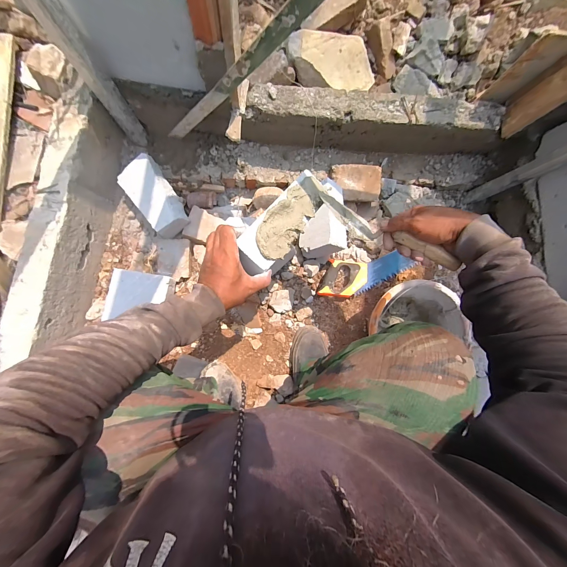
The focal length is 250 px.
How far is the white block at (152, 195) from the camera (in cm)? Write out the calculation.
Edges: (128, 163), (180, 232)
True span ≈ 24.1 cm
Span in pixels = √((180 - 128)² + (232 - 163)²) = 86 px
Distance from the camera = focal length × true span / span in pixels = 250 × 24.1 / 86 = 70.1 cm
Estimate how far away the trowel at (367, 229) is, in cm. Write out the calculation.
Edges: (297, 180), (454, 271)
True span ≈ 34.8 cm
Span in pixels = √((454 - 297)² + (271 - 180)²) = 181 px
Distance from the camera = focal length × true span / span in pixels = 250 × 34.8 / 181 = 48.1 cm
